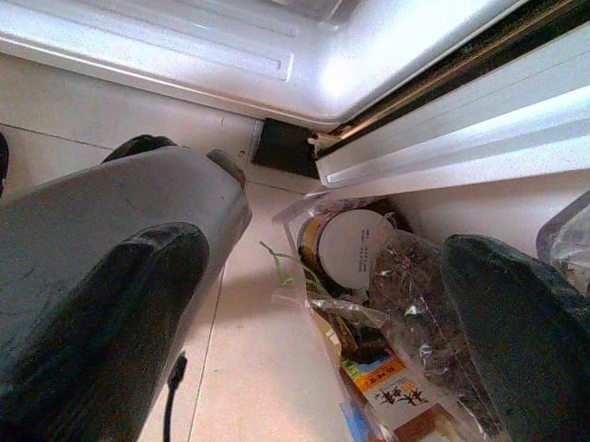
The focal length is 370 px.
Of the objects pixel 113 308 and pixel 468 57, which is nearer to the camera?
pixel 113 308

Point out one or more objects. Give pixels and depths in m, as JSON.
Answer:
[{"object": "floor", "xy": [250, 369], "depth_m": 0.577}]

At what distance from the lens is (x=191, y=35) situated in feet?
1.431

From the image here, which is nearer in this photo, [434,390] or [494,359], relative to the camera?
[494,359]

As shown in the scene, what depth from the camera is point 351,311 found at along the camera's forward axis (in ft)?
1.703

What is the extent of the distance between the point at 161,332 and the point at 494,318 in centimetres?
7.2

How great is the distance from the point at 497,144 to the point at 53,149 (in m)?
0.528

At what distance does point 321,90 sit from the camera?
1.593 feet

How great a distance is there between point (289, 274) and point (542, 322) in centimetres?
53.0

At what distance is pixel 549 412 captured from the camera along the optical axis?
2.59 inches

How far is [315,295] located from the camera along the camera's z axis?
572 millimetres

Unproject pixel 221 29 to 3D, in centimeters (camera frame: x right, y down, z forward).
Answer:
(-8.7, -22.3, 44.1)

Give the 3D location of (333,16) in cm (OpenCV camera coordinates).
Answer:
(4.6, -24.5, 45.2)

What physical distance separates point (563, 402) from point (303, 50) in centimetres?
47.3

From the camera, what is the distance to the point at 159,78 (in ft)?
1.464

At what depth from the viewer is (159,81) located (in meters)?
0.450

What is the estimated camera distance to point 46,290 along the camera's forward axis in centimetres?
8.7
